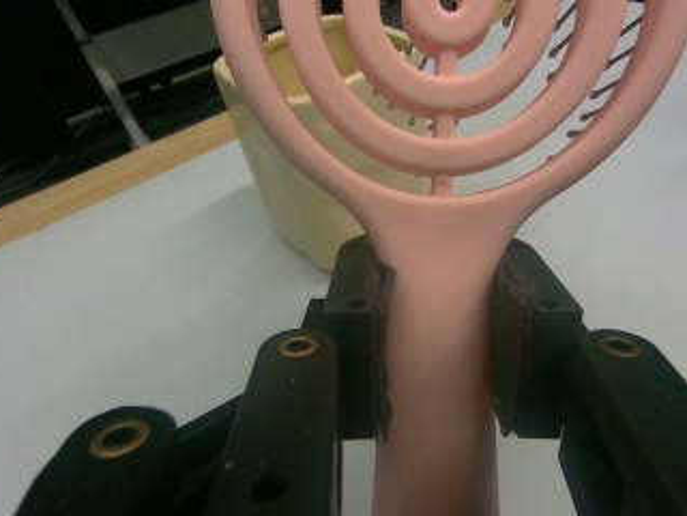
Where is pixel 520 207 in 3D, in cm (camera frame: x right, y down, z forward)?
(3.3, -0.9, 8.3)

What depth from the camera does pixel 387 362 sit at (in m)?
0.092

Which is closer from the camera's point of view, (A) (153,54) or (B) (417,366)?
(B) (417,366)

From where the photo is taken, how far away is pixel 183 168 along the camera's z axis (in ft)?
1.262

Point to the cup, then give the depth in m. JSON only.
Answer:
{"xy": [295, 203], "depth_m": 0.238}

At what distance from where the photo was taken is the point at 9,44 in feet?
4.189

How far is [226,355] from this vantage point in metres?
0.248

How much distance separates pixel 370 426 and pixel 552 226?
0.230 meters

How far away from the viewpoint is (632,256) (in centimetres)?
24.3

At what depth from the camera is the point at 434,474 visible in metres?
0.090

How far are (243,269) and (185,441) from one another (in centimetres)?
22.9

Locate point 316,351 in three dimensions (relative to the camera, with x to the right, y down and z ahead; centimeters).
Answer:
(-0.4, 1.4, 7.1)

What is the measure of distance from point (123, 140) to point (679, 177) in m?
1.759

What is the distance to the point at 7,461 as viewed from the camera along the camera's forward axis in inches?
8.99

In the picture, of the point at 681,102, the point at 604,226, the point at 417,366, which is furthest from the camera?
the point at 681,102

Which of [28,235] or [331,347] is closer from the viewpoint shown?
[331,347]

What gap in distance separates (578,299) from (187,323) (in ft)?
0.695

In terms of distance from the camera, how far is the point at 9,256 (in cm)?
34.1
